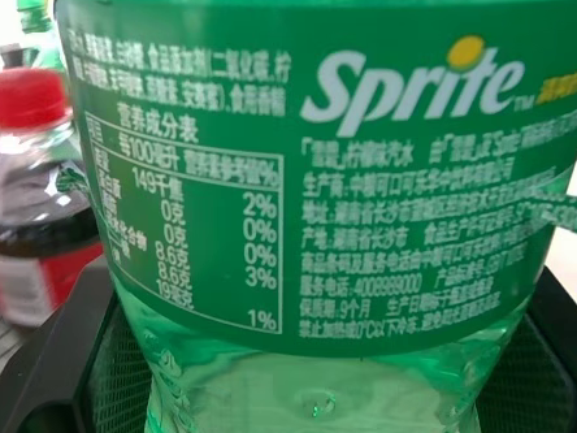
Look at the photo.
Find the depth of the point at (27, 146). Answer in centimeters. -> 18.0
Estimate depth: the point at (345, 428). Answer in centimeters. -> 6.6
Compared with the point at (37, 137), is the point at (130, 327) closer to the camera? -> yes
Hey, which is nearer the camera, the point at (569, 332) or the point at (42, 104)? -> point at (569, 332)
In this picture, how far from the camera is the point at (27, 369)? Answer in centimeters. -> 6.0
